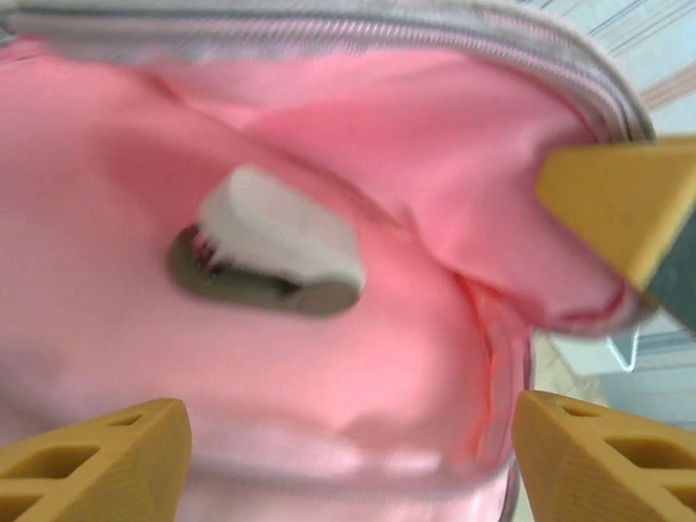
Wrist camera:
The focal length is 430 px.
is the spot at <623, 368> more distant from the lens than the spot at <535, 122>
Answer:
Yes
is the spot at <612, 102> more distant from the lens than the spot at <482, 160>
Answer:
No
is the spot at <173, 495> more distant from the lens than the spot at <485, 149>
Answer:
No
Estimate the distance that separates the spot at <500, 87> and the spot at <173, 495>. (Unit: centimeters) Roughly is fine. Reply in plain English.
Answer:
That's roughly 12 centimetres.
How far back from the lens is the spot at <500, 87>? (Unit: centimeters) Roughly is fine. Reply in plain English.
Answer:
Approximately 10 centimetres.
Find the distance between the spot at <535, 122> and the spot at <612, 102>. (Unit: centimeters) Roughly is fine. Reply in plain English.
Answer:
Estimated: 2 centimetres.
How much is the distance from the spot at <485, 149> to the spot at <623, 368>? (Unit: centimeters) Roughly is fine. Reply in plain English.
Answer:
About 48 centimetres apart.
